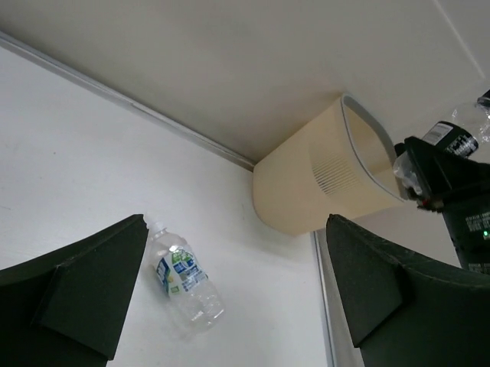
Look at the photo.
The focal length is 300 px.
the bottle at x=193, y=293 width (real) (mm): 67
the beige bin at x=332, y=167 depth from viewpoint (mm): 604
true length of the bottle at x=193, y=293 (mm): 196
